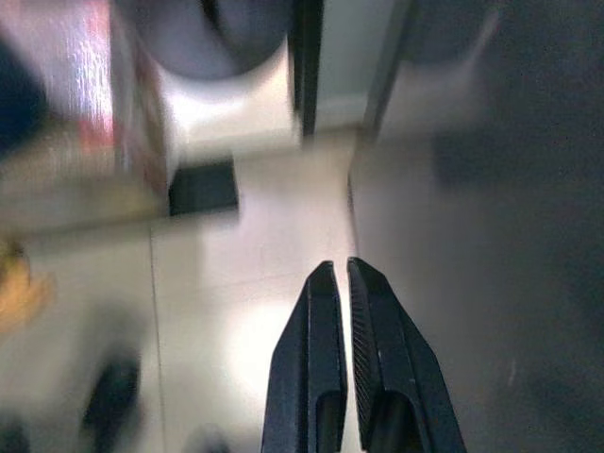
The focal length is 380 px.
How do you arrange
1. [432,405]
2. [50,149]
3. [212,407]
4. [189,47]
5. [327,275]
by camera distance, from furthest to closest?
[189,47]
[212,407]
[50,149]
[327,275]
[432,405]

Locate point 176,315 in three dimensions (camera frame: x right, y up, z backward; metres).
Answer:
(-0.231, -0.171, -0.699)

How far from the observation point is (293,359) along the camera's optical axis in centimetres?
7.3

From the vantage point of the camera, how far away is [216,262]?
2.392 ft

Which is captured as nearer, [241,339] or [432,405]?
[432,405]

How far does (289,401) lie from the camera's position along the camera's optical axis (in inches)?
2.62

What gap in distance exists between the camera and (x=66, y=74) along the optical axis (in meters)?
0.562

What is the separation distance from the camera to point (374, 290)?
0.090m

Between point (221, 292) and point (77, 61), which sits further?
point (221, 292)

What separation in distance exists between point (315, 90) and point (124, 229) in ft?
1.445

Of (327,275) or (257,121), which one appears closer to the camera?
(327,275)

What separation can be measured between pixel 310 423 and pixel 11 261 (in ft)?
2.680

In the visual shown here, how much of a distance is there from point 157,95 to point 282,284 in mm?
449

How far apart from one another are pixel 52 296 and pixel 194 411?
341mm

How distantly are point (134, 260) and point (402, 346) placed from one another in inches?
29.11

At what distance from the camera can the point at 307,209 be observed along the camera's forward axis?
29.82 inches

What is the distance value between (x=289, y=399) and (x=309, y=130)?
2.374ft

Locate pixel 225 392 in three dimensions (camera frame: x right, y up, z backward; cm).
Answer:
(-13.3, -29.3, -65.7)

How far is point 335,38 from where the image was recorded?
21.69 inches

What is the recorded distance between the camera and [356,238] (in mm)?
720

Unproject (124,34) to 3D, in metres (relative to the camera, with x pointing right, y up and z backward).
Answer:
(-0.300, 0.315, -0.640)

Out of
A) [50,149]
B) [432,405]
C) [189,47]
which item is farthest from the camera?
[189,47]

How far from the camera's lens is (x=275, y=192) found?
770 millimetres
